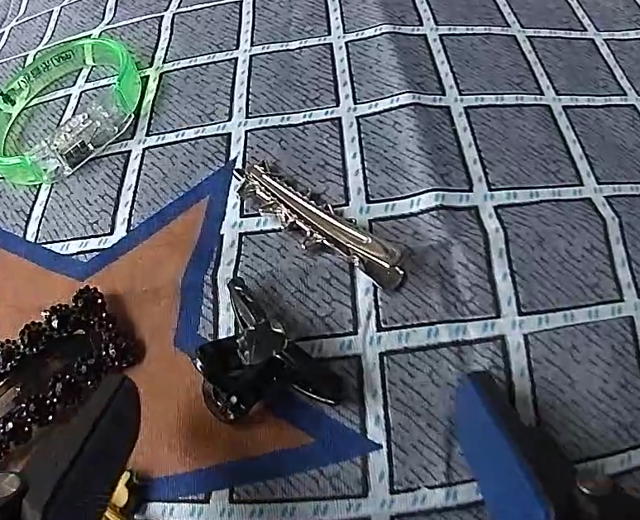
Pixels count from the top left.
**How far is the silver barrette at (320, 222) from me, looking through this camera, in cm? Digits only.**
14.7

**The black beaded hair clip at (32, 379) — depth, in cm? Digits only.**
12.7

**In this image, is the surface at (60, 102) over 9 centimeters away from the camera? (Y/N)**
Y.

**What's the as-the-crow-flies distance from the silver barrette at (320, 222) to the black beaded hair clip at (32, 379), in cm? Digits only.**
9.6

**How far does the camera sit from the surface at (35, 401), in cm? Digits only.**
12.4

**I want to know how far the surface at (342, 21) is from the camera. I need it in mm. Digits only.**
198

